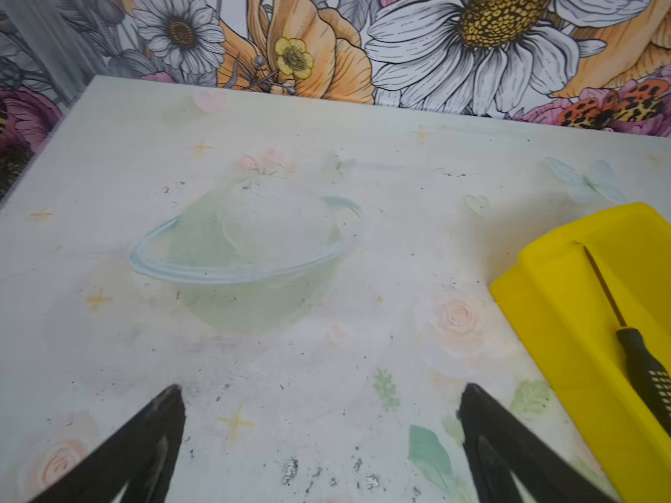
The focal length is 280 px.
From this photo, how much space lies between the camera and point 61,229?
0.310m

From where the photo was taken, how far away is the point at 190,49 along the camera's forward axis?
16.51 inches

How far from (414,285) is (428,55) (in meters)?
0.327

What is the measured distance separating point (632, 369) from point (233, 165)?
0.497 meters

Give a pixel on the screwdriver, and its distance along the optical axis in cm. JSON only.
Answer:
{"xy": [645, 374], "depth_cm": 28.7}

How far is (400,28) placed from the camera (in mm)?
391

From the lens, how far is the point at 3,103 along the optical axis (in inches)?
13.78

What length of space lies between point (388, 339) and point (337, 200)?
172 millimetres

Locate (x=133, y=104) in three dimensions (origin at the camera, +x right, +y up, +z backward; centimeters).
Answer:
(-30.3, 20.6, -40.6)

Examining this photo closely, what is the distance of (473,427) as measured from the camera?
92 mm

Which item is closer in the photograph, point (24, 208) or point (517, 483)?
point (517, 483)

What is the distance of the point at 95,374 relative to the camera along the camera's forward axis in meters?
0.253

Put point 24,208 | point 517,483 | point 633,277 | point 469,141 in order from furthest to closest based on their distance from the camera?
point 469,141 > point 633,277 > point 24,208 > point 517,483

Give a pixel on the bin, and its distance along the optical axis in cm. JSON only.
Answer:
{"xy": [563, 340], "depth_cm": 26.9}

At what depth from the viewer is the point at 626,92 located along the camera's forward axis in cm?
46.1

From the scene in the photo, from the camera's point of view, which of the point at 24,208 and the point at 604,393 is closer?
the point at 604,393

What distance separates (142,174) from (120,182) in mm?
27

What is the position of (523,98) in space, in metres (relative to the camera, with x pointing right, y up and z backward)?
(0.311, 0.239, -0.474)

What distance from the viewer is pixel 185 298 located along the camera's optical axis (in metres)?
0.291
